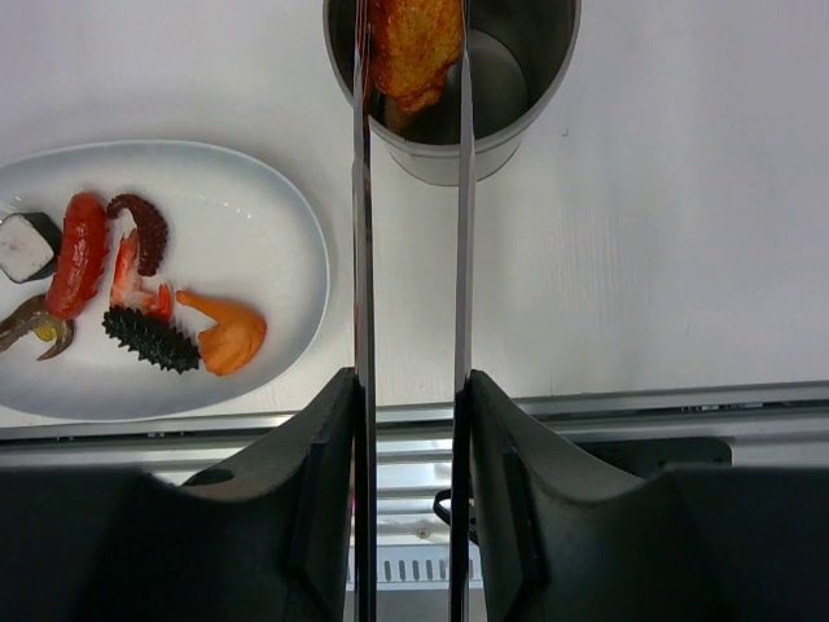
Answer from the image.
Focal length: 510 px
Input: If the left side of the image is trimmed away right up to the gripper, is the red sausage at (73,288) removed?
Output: Yes
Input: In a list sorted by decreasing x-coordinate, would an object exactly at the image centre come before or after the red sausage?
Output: Before
